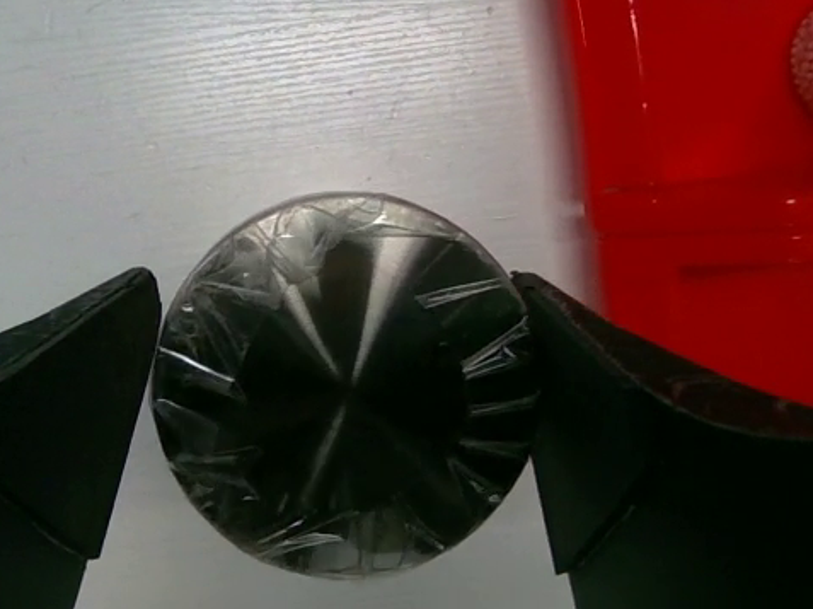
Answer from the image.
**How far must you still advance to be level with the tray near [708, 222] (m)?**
0.050 meters

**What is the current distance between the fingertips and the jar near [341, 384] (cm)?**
4.0 centimeters

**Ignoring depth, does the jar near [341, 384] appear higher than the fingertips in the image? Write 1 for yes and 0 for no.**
0

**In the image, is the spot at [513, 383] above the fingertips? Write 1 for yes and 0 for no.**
0

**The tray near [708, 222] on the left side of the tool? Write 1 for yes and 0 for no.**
0

